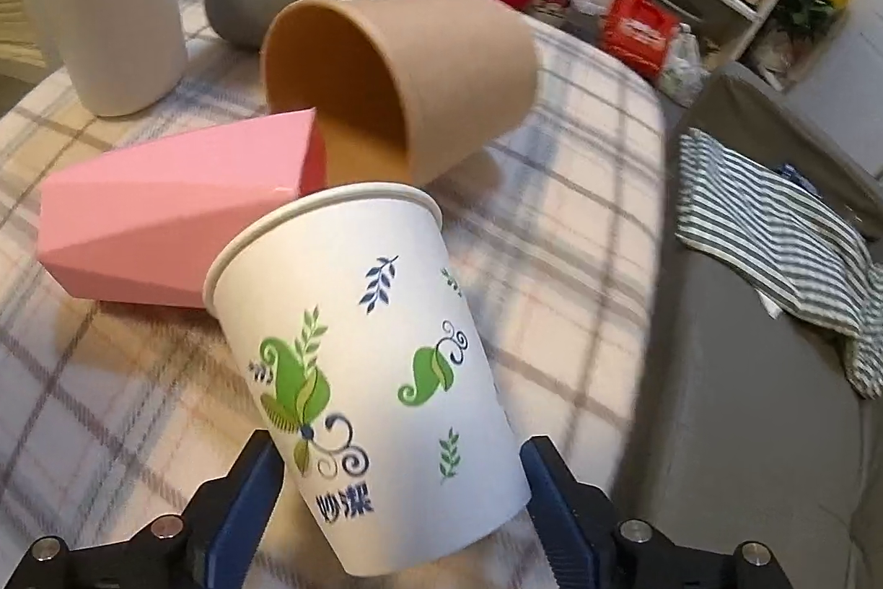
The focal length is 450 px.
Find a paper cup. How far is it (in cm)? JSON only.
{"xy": [336, 300], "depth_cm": 9.3}
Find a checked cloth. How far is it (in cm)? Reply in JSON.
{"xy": [143, 411], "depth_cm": 13.6}
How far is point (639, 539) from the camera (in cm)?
7.0
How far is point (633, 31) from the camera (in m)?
1.112
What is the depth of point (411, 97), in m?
0.115
